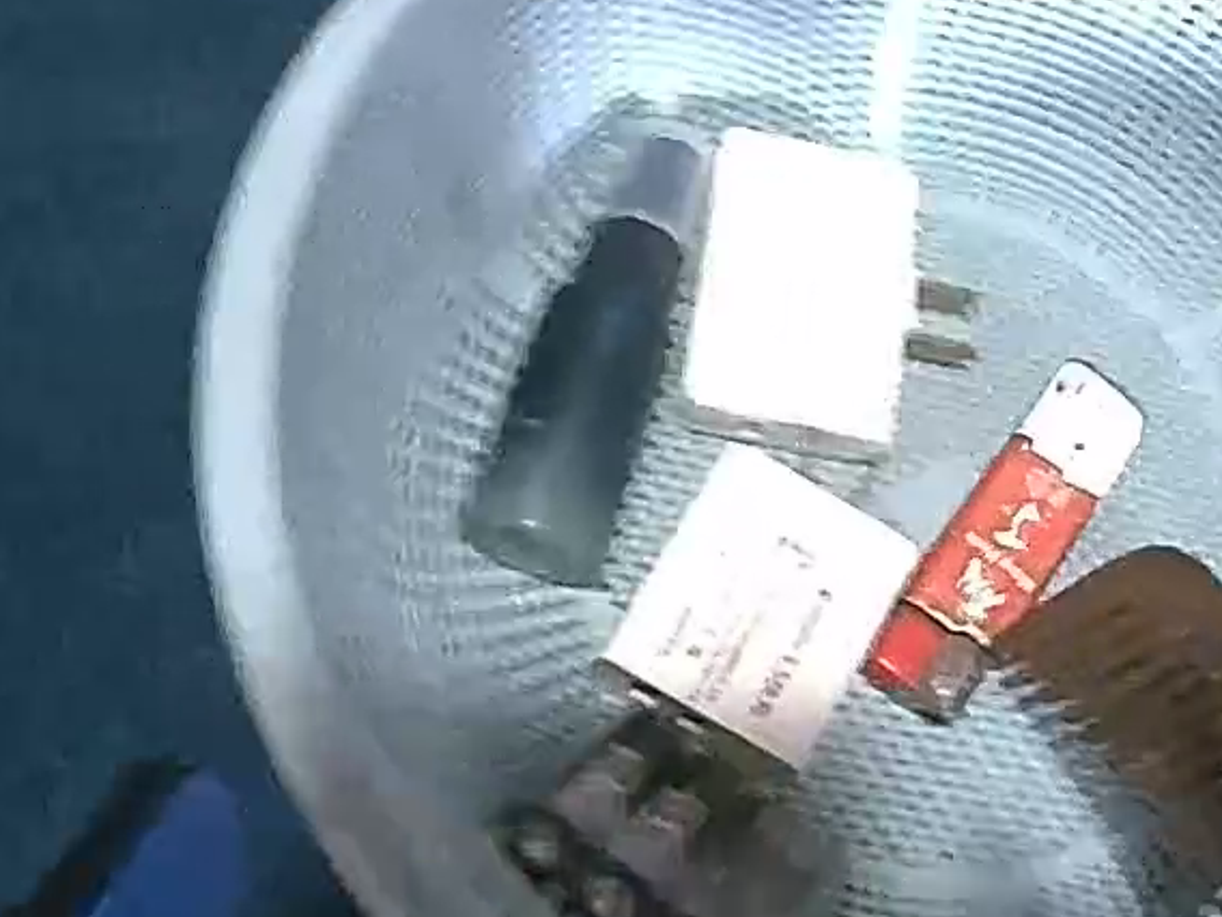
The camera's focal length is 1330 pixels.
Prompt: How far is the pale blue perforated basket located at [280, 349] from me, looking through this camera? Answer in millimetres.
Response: I'd estimate 172 mm.

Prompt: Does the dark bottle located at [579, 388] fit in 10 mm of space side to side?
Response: no

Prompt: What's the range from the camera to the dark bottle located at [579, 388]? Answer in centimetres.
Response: Depth: 23.5 cm.

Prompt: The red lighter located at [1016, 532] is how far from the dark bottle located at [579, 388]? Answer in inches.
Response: I get 3.5 in.

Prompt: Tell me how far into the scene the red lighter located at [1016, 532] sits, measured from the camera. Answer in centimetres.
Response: Depth: 25.3 cm.

